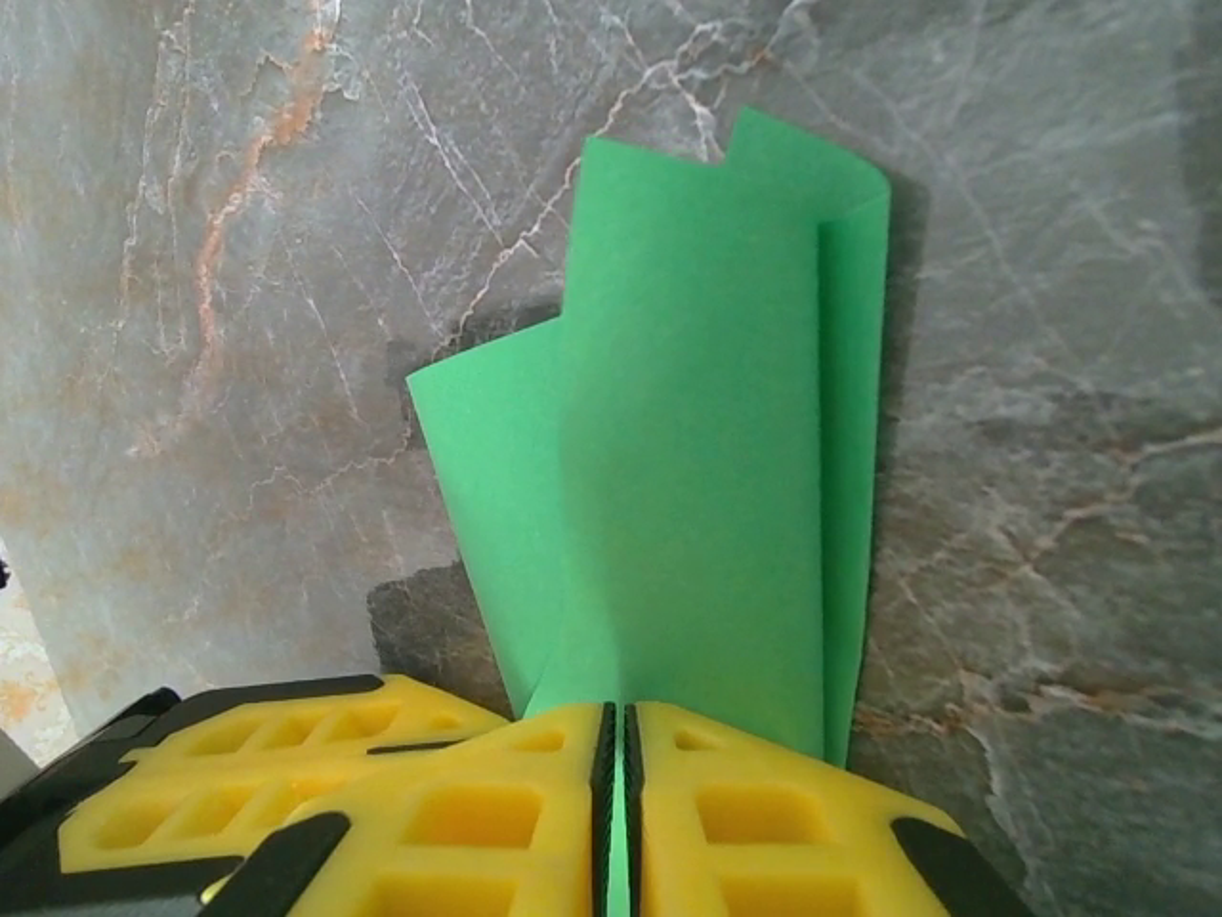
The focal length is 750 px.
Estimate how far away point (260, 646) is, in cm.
19.4
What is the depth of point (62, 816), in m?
0.11
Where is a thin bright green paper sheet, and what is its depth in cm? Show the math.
Location: (655, 457)
Endpoints: (626, 702), (658, 155)
Apparent size = √((658 − 626)² + (702 − 155)²) = 548 px
Real size ≈ 6.2 cm
Depth = focal length × real size / apparent size = 750 × 6.2 / 548 = 8.5 cm
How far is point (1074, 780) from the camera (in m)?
0.06
